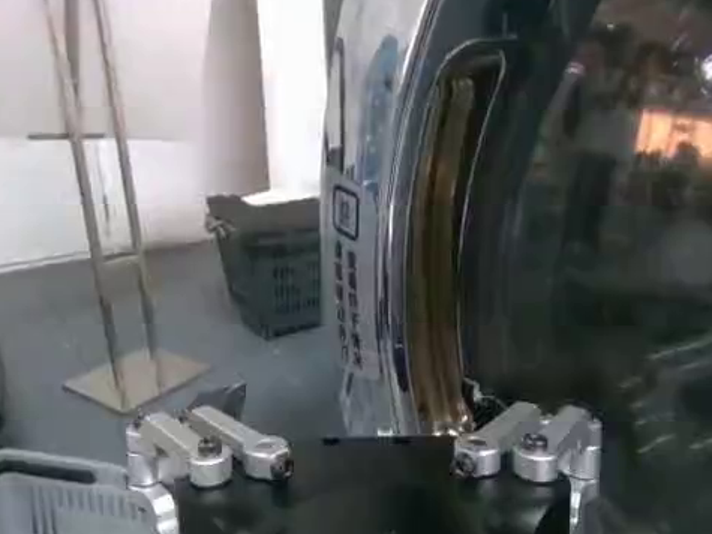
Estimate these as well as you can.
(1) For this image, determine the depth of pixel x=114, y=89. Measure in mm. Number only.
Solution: 1219
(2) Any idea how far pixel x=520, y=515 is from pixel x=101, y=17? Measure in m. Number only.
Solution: 1.371
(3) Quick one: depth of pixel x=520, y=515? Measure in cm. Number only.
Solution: 11.5
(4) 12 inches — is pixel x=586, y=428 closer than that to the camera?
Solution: yes
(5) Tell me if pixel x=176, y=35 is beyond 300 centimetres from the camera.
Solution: no
